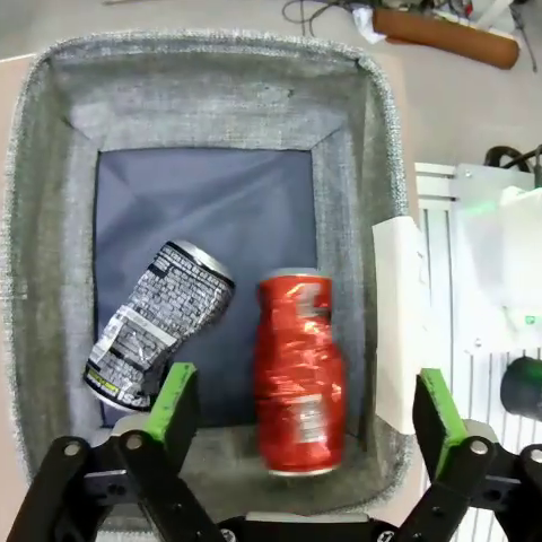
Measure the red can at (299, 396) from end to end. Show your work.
True span ≈ 12.6 cm
Edges: (293, 269), (304, 474)
Span in the image = sqrt((304 - 293)^2 + (474 - 269)^2) = 205 px
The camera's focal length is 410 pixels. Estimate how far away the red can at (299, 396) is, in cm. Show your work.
Distance from the camera = focal length * true span / span in the image = 410 * 12.6 / 205 = 25.2 cm
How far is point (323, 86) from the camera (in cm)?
26.2
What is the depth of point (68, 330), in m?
0.253
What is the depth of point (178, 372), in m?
0.133
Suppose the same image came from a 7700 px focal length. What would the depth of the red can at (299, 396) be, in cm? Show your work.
Distance from the camera = focal length * true span / span in the image = 7700 * 12.6 / 205 = 473.3 cm
